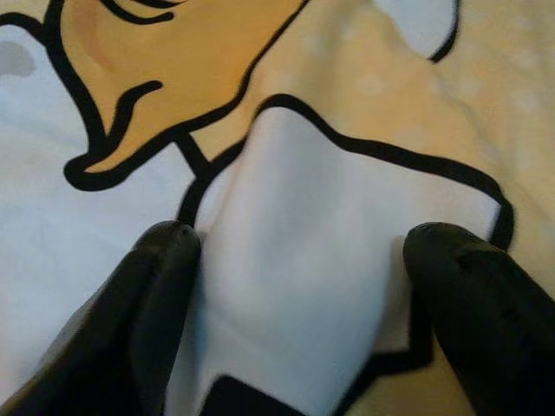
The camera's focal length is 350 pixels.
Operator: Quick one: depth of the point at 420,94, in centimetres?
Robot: 12.9 centimetres.
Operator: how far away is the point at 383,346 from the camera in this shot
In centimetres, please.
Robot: 9.4 centimetres.
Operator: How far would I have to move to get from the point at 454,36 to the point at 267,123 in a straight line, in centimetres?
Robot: 10.5 centimetres.
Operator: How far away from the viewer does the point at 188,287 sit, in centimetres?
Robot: 9.1 centimetres.
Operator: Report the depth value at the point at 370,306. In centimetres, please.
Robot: 9.4 centimetres.
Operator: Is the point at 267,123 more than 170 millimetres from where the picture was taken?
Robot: No.
